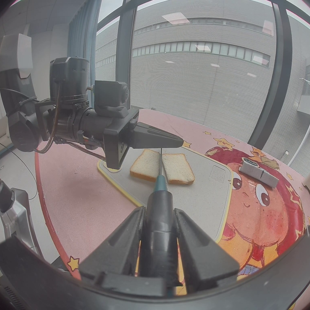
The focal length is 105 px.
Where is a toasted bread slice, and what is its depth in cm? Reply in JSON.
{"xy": [145, 165], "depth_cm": 19.8}
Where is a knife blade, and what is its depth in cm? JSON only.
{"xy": [161, 160], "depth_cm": 20.8}
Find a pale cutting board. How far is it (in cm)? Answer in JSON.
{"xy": [209, 189], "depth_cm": 17.8}
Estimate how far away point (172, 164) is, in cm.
20.8
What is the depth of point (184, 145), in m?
0.303
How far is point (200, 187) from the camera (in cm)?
18.0
